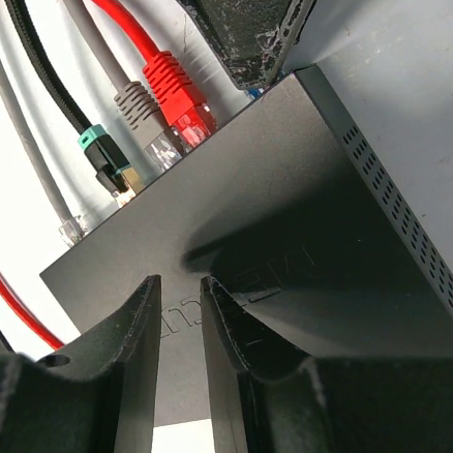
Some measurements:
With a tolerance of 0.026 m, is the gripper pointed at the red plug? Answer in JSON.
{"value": false}

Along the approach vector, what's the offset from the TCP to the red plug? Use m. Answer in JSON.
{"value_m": 0.041}

